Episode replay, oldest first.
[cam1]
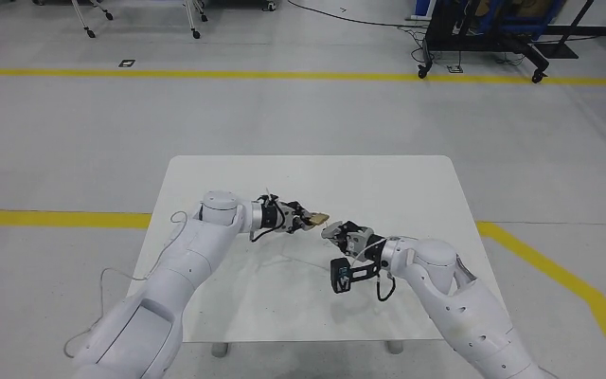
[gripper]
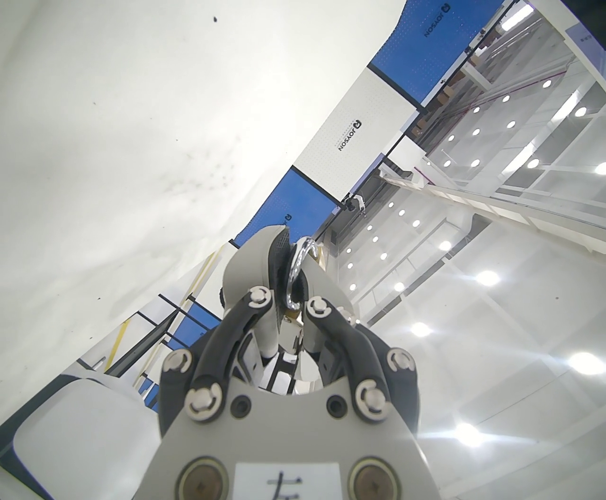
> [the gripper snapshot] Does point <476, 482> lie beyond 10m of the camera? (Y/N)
N
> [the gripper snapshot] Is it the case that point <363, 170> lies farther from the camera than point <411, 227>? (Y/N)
N
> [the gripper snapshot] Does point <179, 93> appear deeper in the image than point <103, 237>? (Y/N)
N
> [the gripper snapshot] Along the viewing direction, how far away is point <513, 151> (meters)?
7.67m
